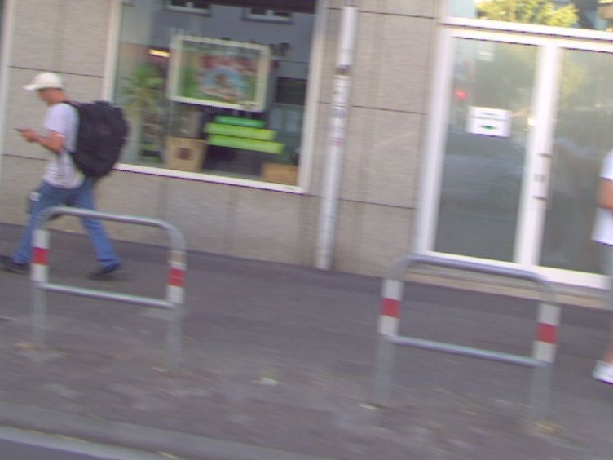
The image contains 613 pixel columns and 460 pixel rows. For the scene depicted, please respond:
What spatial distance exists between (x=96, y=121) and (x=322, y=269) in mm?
2490

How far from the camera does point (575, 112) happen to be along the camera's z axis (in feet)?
24.6

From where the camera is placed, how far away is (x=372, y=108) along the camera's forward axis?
752 centimetres

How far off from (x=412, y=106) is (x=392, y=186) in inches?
29.7

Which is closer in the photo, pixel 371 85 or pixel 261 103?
pixel 371 85

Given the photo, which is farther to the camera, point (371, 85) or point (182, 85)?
point (182, 85)

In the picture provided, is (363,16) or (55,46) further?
(55,46)

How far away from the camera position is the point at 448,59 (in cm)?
766

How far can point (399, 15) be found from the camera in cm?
735

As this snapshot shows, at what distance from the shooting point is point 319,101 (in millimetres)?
7619

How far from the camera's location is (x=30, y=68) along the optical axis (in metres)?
8.28

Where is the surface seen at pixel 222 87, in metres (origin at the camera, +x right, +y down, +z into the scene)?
(-0.87, -1.44, 8.45)

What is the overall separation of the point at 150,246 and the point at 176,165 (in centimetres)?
82

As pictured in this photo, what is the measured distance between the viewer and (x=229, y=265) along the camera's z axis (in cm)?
755

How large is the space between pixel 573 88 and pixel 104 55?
463cm

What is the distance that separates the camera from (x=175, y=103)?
9.04 meters

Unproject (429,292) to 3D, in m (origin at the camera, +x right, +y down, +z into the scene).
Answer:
(1.11, 0.54, 7.26)

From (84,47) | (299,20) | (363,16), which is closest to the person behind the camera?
(363,16)

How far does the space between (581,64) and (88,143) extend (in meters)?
4.53

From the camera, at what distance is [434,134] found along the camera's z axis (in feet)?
25.5

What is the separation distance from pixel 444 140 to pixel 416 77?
28.2 inches

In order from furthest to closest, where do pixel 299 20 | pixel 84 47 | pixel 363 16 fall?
pixel 299 20
pixel 84 47
pixel 363 16

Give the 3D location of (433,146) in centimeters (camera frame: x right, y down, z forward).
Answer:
(125, -78, 776)
